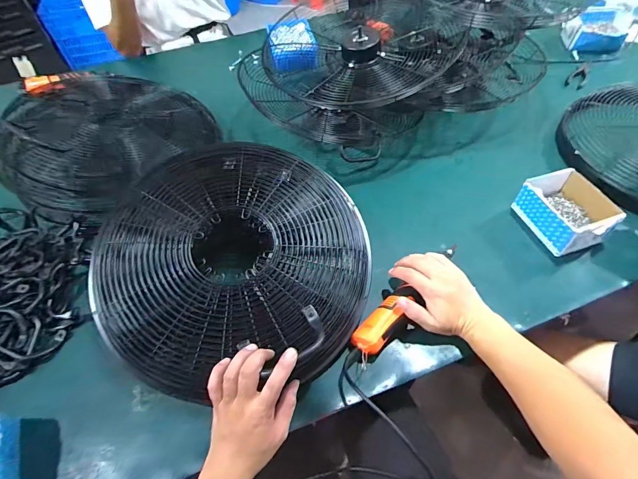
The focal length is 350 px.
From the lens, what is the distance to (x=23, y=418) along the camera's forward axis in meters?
0.507

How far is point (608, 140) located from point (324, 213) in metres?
0.694

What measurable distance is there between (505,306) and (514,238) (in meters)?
0.158

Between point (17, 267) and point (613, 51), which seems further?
point (613, 51)

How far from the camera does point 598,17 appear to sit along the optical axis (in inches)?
44.61

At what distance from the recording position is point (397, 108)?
36.27 inches

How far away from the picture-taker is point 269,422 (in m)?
0.439

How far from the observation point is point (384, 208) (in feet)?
2.419

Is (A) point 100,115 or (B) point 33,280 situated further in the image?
(A) point 100,115

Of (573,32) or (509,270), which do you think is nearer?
(509,270)

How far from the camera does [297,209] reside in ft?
1.938

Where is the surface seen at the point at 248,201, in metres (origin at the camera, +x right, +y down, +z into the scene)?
(-0.115, -0.062, 0.579)

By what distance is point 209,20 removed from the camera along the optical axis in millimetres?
1411

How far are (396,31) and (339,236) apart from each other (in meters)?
0.789

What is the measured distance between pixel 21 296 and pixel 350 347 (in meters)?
0.573

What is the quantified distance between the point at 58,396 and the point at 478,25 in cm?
112.8

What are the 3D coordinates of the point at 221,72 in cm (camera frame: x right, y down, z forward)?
(-46.7, -80.1, 170.1)

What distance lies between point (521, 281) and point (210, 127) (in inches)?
30.12

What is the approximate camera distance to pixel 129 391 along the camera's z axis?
53.8 cm

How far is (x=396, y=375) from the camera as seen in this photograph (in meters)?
0.534

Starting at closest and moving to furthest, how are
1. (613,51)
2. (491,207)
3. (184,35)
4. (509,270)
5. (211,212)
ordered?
(211,212), (509,270), (491,207), (613,51), (184,35)

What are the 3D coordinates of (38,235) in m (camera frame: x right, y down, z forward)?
(-0.569, -0.009, 0.720)

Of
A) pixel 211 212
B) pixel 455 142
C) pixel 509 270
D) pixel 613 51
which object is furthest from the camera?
pixel 613 51
